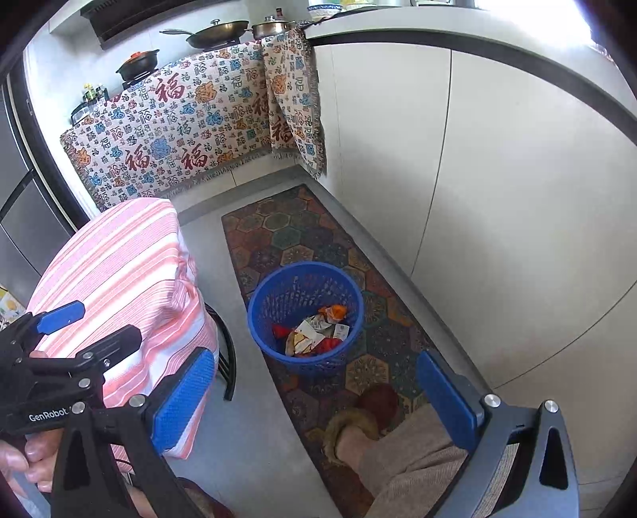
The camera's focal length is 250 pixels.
The distance between the lens and the spot at (256, 273) is 37.9 inches.
Measured from the camera, the spot at (344, 126) is 27.6 inches away.
The distance from the camera to the spot at (343, 310) is 26.2 inches.
The spot at (473, 117) appears at a camera distance of 12.0 inches.
Along the camera's viewing axis, the spot at (464, 208) is 17.2 inches out.
The spot at (231, 250) lies at roughly 41.7 inches from the camera.
The spot at (270, 364) lies at roughly 28.2 inches from the camera.
